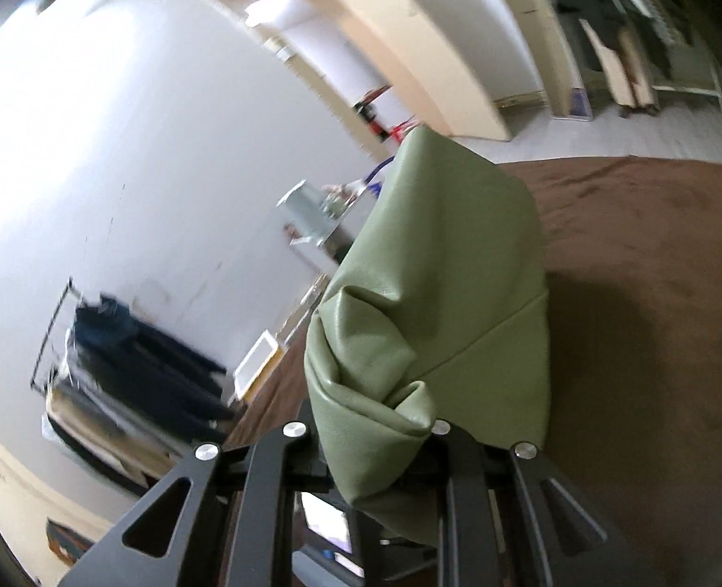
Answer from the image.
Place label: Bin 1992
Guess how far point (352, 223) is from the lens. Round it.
1.3 m
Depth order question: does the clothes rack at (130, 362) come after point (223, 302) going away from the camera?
No
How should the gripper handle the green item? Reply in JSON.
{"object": "green item", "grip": "gentle but firm", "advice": "Pinch a fold, lift slowly and avoid scratching the surface"}
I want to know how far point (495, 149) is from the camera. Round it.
1.5 m
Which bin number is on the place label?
The place label says bin 1992.
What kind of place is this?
An indoor room with hanging clothes
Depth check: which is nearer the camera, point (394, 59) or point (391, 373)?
Point (391, 373)
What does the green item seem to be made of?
Leather or faux leather
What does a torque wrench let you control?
How tightly a fastener is turned
